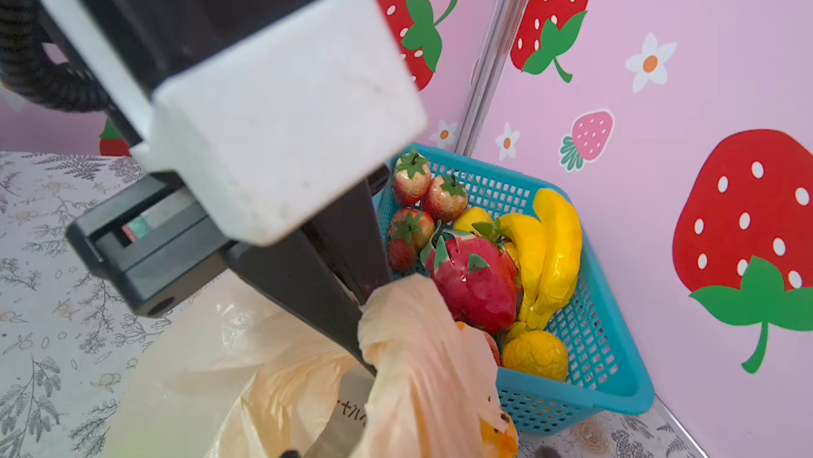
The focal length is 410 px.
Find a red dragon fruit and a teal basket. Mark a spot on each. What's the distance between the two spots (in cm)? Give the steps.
Red dragon fruit: at (471, 270), depth ≈ 41.4 cm
Teal basket: at (577, 324), depth ≈ 43.3 cm
Gap across the image ≈ 12.7 cm
Depth gap = 43.3 − 41.4 = 1.9 cm
Distance = √(gap across the image² + depth gap²) = √(12.7² + 1.9²) = 12.8 cm
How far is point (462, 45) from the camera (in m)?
0.723
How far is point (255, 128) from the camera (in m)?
0.064
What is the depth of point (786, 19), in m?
0.390
